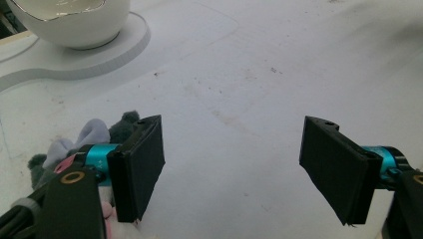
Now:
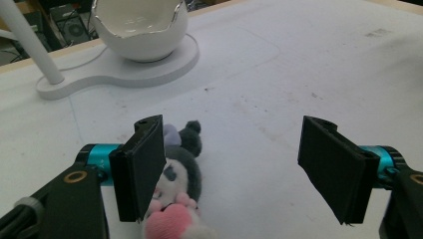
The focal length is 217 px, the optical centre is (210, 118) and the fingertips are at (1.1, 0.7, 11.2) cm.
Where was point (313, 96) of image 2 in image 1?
[273, 71]
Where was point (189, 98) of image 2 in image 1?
[136, 85]
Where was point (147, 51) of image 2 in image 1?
[84, 35]
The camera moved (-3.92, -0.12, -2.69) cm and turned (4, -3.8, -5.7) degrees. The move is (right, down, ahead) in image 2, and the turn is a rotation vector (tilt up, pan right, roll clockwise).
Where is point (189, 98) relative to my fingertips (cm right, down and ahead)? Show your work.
In image 1: (136, 85)
Lens distortion: small
Without the rotation = (136, 85) rotated by (-4, 3.8, 5.7) degrees = (155, 95)
Disparity in x = 155 - 189 = -34 px
Pixels from centre = 155 - 210 = -55 px
Depth = (focal length · move right - pixels from centre · move ahead) / disparity = (217 · (-3.92) - (-55) · (-2.69)) / (-34) = (-850.64 - 147.95) / (-34) = -998.59 / (-34) = 29.4 cm
Right of the camera = (x - centre x) · depth / focal length = (189 - 210) · 29.4 / 217 = -2.8 cm
Down from the camera = (y - centre y) · depth / focal length = (98 - 118) · 29.4 / 217 = -2.7 cm
From the fingertips = (right, down, depth) - fingertips = (-2.8, -2.7, 29.4) - (1.1, 0.7, 11.2) = (-3.9, -3.4, 18.2) cm
Would closing now pinch that exact spot? no
